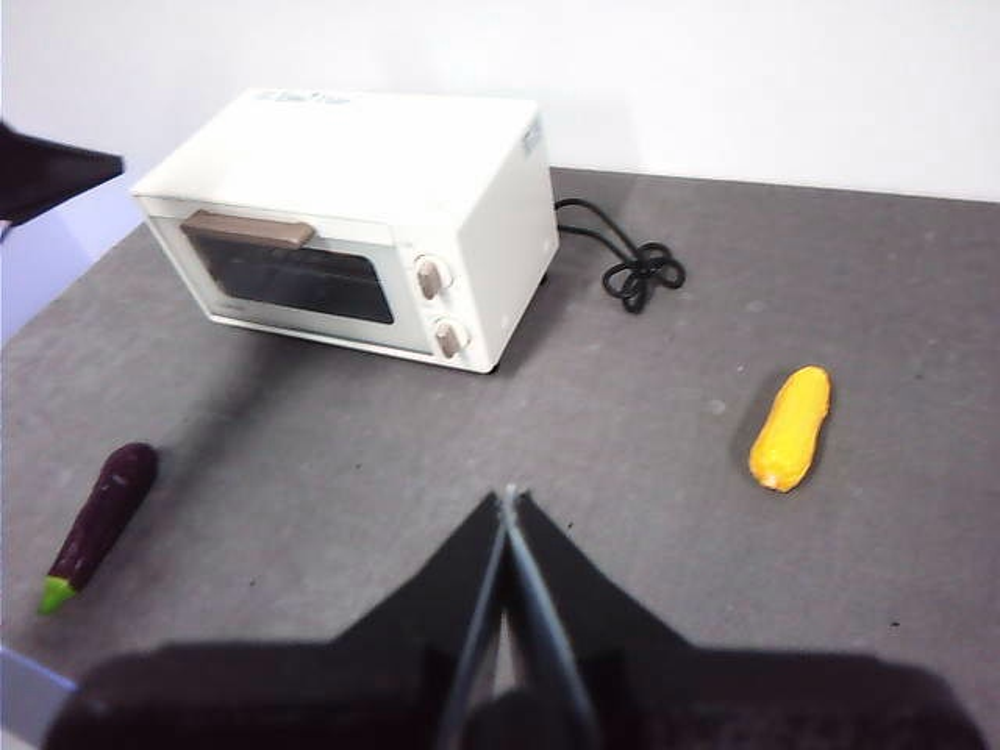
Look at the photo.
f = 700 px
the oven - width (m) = 0.27
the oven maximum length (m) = 0.43
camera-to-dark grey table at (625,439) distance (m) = 0.65
